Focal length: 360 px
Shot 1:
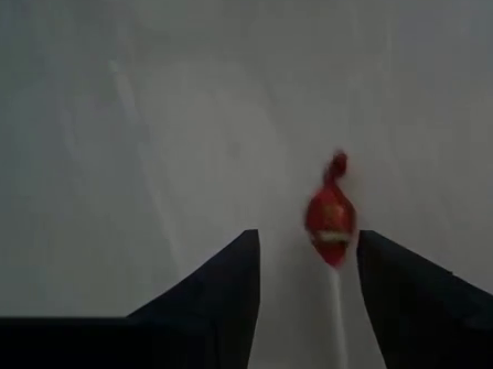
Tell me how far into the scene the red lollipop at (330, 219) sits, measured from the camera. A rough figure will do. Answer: From where the picture was taken, the red lollipop at (330, 219) is about 137 millimetres away.
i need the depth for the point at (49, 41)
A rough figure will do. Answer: The point at (49, 41) lies at roughly 189 millimetres from the camera.
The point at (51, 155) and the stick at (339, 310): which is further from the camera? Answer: Comparing the point at (51, 155) with the stick at (339, 310), the object at greater depth is the point at (51, 155).
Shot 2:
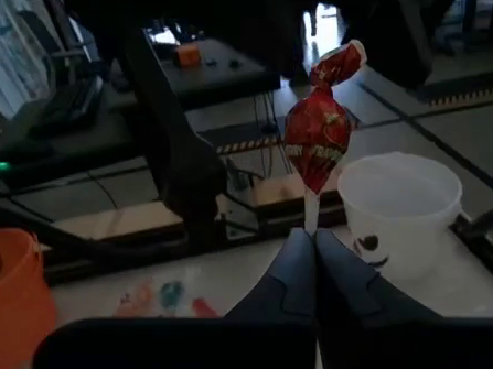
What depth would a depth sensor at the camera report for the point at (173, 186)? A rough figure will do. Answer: The estimated depth of the point at (173, 186) from the camera is 489 millimetres.
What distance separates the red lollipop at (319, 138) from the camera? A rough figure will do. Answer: From the lens, the red lollipop at (319, 138) is about 104 millimetres away.
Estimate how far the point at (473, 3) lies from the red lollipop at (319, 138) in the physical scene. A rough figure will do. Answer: The actual distance between the red lollipop at (319, 138) and the point at (473, 3) is close to 5346 millimetres.
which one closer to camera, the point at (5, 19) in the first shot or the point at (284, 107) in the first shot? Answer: The nearer to the camera, of the point at (5, 19) in the first shot and the point at (284, 107) in the first shot, is the point at (284, 107) in the first shot.
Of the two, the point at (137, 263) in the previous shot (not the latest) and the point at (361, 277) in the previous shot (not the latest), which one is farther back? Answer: Looking at the point at (137, 263) in the previous shot (not the latest) and the point at (361, 277) in the previous shot (not the latest), the one further back is the point at (137, 263) in the previous shot (not the latest).
